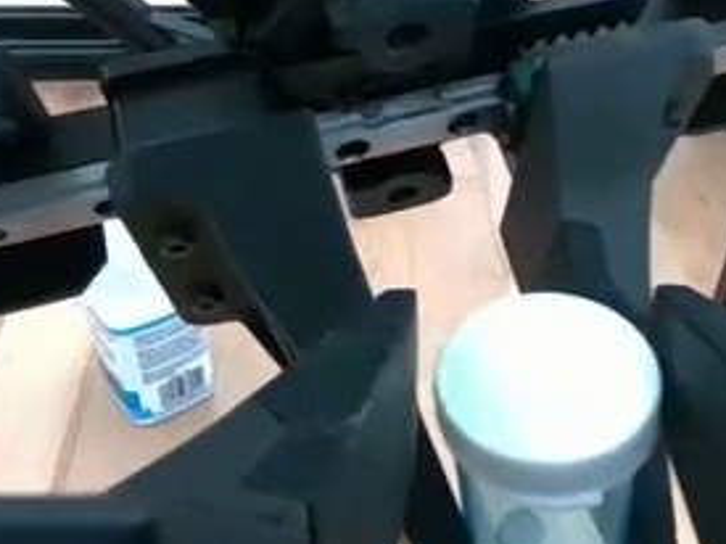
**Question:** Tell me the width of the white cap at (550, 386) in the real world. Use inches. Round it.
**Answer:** 1 in

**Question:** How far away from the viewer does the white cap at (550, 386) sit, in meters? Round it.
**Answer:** 0.10 m

